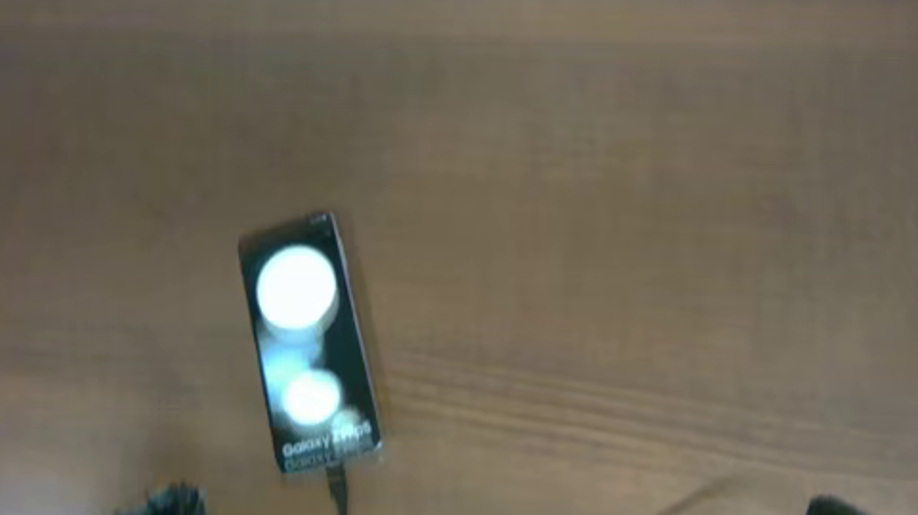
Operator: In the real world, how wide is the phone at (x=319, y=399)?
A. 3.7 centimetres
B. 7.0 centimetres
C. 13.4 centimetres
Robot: B
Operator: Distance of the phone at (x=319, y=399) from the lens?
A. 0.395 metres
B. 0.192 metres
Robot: A
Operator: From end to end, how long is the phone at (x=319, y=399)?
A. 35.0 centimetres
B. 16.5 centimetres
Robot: B
